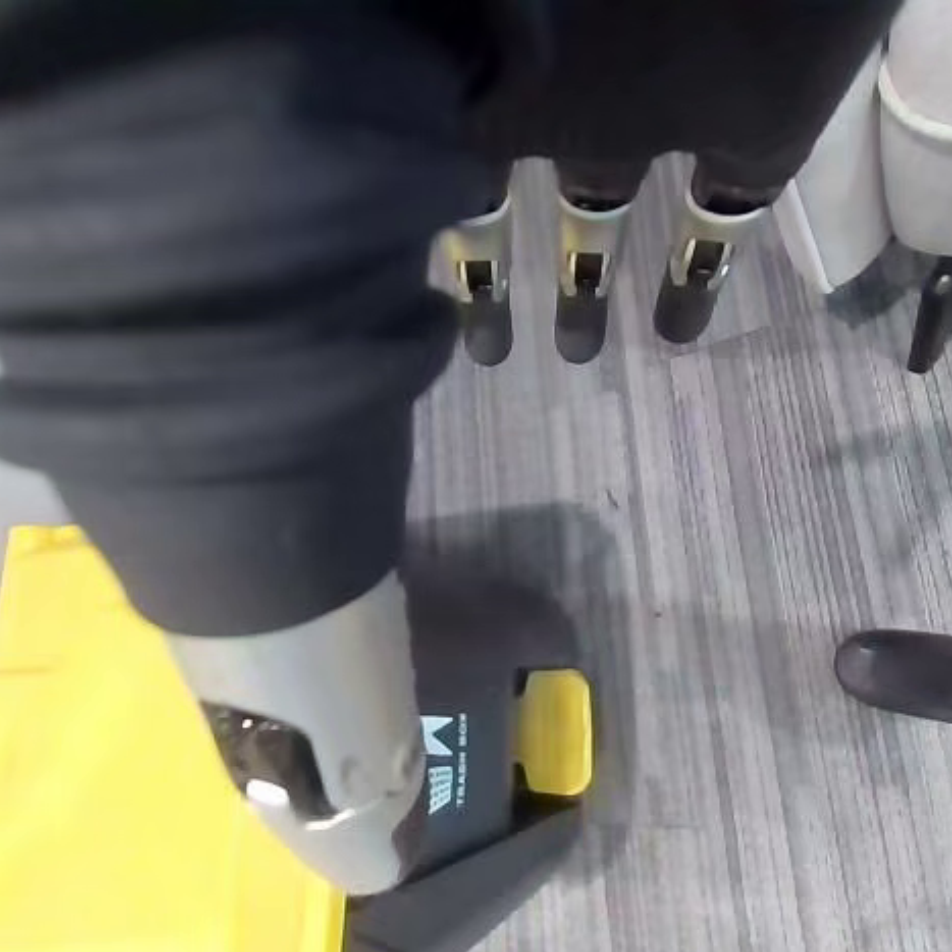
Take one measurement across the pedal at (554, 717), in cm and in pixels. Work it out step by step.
Physical size ≈ 12.3 cm
Edge pixels: (554, 669), (554, 798)
Size in pixels = 798 - 669 = 129 px
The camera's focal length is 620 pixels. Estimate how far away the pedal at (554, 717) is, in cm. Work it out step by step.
Depth = focal length * physical size / size in pixels = 620 * 12.3 / 129 = 59.1 cm
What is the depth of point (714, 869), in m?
0.566
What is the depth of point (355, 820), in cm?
6.6
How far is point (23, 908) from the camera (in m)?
0.358
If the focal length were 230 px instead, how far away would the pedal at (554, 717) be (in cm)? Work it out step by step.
Depth = focal length * physical size / size in pixels = 230 * 12.3 / 129 = 21.9 cm
